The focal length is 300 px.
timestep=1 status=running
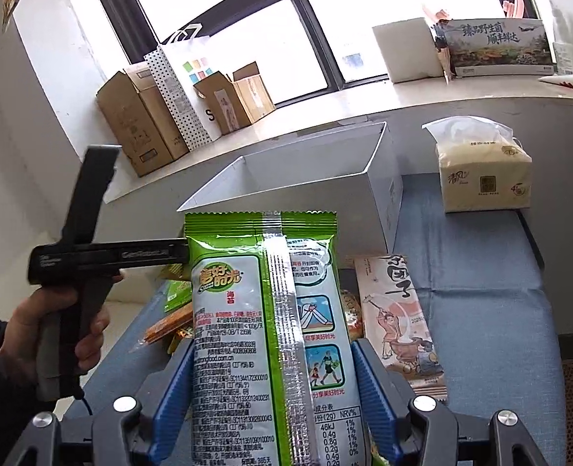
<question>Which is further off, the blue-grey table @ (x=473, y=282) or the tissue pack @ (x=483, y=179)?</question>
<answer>The tissue pack</answer>
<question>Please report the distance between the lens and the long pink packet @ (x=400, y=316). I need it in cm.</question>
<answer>24.2cm</answer>
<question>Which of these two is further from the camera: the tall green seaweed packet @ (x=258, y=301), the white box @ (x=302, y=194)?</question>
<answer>The white box</answer>
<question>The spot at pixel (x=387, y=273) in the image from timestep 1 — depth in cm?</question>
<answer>29.0cm</answer>
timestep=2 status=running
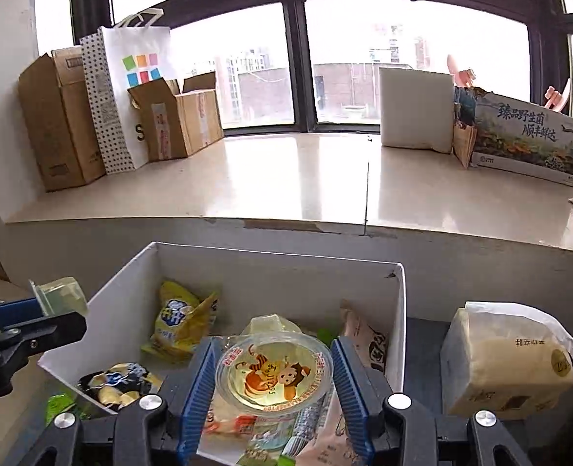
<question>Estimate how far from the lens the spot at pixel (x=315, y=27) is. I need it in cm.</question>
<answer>69.2cm</answer>
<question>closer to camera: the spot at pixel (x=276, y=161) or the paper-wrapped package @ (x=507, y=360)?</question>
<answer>The paper-wrapped package @ (x=507, y=360)</answer>
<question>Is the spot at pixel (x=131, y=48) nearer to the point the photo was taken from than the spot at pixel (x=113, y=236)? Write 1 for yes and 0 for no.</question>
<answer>0</answer>
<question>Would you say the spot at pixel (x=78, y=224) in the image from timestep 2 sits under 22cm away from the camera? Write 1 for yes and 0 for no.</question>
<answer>0</answer>
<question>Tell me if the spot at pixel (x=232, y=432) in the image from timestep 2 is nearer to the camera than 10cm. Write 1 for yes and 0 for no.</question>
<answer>0</answer>
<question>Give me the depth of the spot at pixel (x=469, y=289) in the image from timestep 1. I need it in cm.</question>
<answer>25.8cm</answer>
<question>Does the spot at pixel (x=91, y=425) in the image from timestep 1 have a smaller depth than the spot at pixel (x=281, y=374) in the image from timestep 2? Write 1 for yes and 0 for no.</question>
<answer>1</answer>
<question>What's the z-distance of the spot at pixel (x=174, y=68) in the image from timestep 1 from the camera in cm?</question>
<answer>82.2cm</answer>
